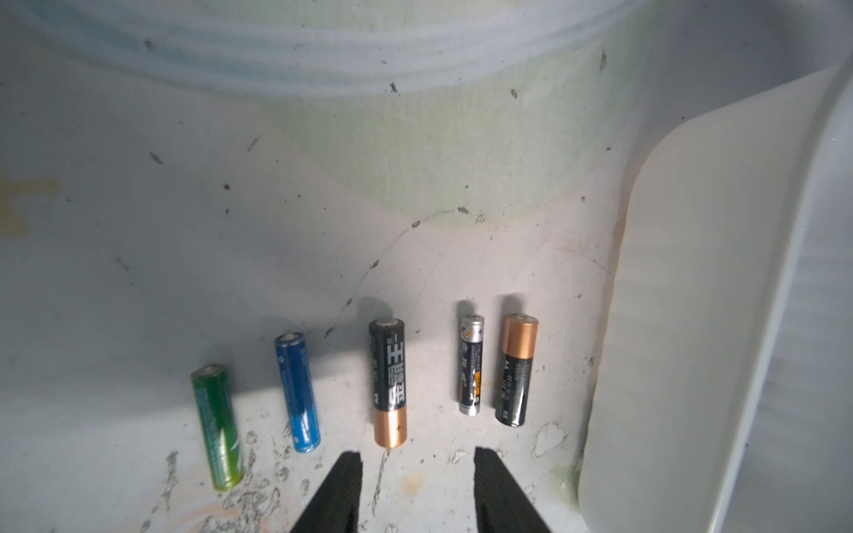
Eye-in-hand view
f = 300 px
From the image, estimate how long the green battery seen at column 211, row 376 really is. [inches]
1.8 inches

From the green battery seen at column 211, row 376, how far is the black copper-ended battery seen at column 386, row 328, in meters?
0.061 meters

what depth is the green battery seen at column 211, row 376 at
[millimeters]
102 millimeters

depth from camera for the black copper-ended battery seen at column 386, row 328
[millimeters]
113 millimeters

